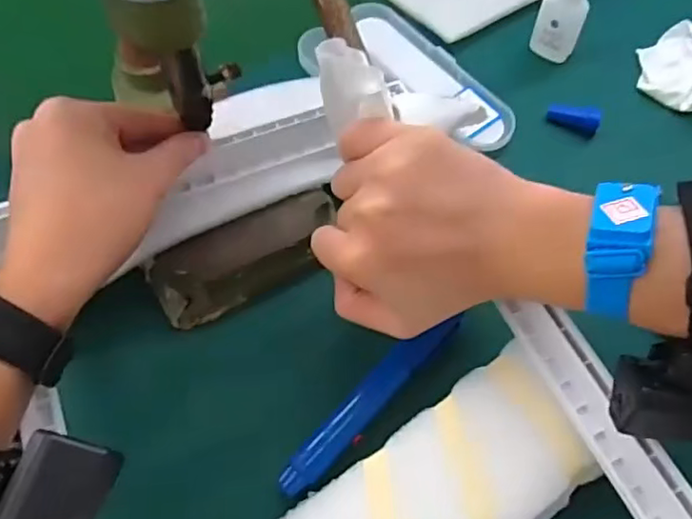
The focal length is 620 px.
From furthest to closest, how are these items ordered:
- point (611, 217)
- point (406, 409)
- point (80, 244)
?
point (406, 409) → point (80, 244) → point (611, 217)

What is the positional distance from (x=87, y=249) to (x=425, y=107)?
7.03 inches

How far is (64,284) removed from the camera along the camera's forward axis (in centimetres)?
28.1

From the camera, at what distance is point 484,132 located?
1.524 feet

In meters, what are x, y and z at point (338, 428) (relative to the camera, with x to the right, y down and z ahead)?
(-0.003, 0.092, 0.340)

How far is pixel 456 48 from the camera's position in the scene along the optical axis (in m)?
0.524

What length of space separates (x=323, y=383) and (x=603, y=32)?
386 millimetres

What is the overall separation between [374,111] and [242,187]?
120 mm

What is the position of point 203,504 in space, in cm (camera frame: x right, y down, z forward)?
(-7.9, 13.7, 35.3)

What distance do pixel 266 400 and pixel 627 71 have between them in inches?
15.45

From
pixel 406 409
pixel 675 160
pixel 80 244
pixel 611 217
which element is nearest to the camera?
pixel 611 217

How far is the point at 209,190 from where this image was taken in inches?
15.35

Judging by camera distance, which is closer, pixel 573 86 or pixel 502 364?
pixel 502 364

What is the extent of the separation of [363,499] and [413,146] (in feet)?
0.562

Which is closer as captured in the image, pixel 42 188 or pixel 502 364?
pixel 42 188

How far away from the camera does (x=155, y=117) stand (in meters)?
0.352

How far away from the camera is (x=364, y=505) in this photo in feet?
0.989

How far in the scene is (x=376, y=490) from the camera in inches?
11.97

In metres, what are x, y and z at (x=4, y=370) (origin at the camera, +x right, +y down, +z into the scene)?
(-0.136, 0.045, 0.262)

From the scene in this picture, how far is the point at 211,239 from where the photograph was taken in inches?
15.11

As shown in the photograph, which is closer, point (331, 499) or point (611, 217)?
point (611, 217)

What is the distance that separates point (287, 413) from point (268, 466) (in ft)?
0.103

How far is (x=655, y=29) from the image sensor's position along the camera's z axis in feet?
1.710
